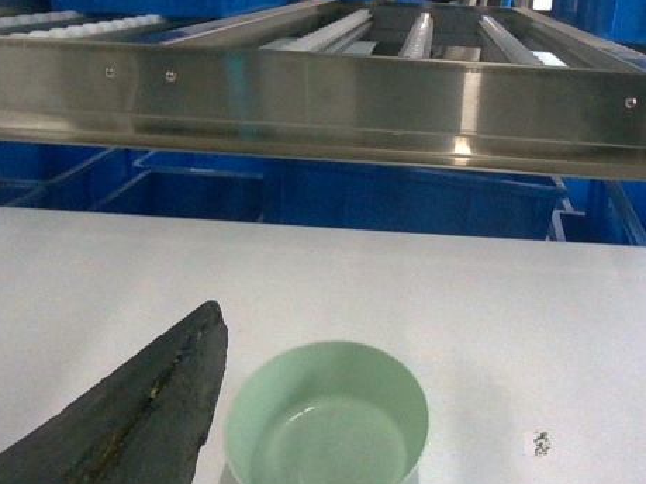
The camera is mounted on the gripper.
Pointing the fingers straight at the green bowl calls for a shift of 2.7 inches to the left and 10.1 inches down.
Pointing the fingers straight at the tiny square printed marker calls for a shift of 3.0 inches to the right and 10.4 inches down.
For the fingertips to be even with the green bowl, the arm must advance 6.9 inches.
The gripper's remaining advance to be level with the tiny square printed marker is 6.7 inches.
